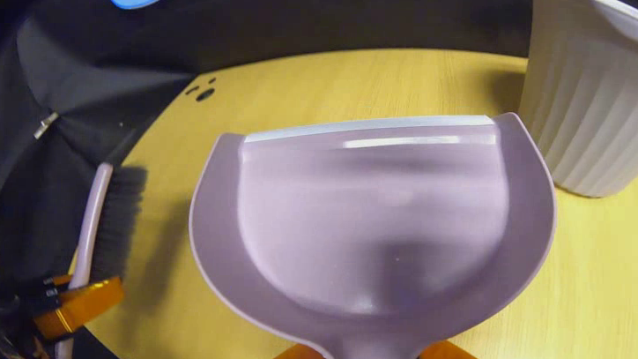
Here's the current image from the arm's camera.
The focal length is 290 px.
Q1. Point [233, 207] vs point [161, 334]: is the first one nearer the camera?
A) No B) Yes
A1. B) Yes

Q2. Point [260, 198] vs point [439, 213]: is the first one nearer the camera?
A) No B) Yes
A2. A) No

Q3. Point [485, 284] vs point [226, 197]: is the first one nearer the camera?
A) Yes B) No
A3. A) Yes

Q4. What's the distance to point [411, 265] from the camera position?
A) 146 mm B) 98 mm
A4. A) 146 mm

Q5. Estimate how far point [226, 197] lies from point [411, 265] in the physical scene.
A) 126 mm B) 580 mm C) 270 mm D) 59 mm
A5. A) 126 mm

